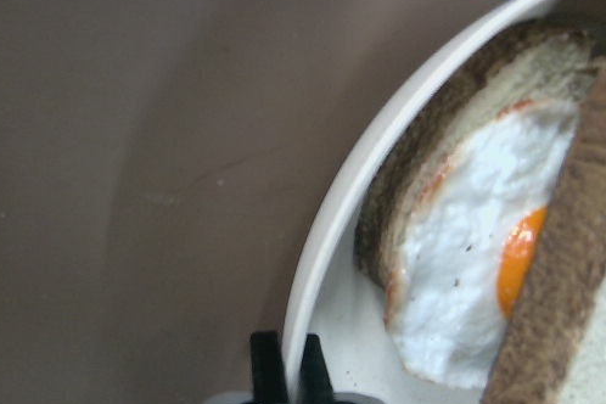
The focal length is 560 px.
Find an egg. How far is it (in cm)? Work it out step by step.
Location: (475, 222)
Opposite edges: (422, 377), (514, 106)
Apparent size = √((514 - 422)² + (377 - 106)²) = 286 px
Actual size ≈ 8.2 cm
Depth = focal length · actual size / apparent size = 560 · 8.2 / 286 = 16.1 cm
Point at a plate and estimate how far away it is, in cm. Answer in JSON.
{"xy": [335, 303], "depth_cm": 16.6}
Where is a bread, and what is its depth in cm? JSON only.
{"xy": [559, 370], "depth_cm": 14.1}
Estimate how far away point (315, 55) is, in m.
0.164
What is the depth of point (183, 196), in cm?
15.5
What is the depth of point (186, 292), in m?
0.165
